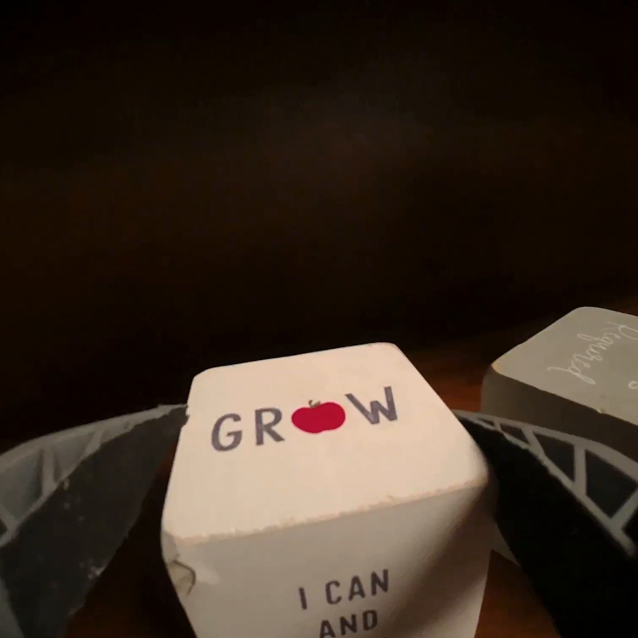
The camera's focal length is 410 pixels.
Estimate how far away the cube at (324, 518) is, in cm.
8.6
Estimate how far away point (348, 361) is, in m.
0.134
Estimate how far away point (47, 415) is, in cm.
29.0
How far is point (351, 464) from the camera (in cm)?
9.0
